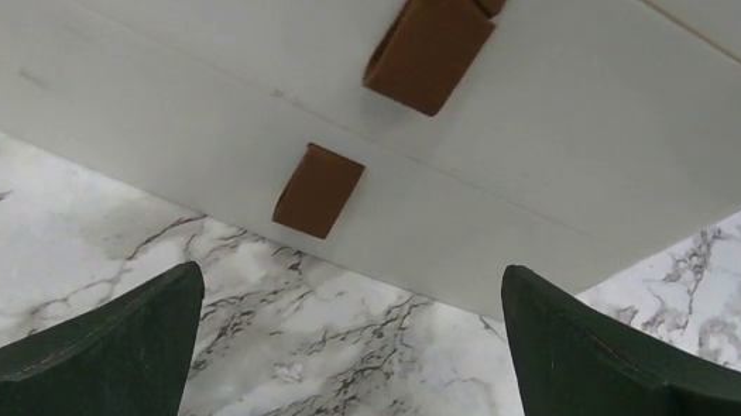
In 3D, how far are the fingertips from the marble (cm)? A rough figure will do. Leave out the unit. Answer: 8
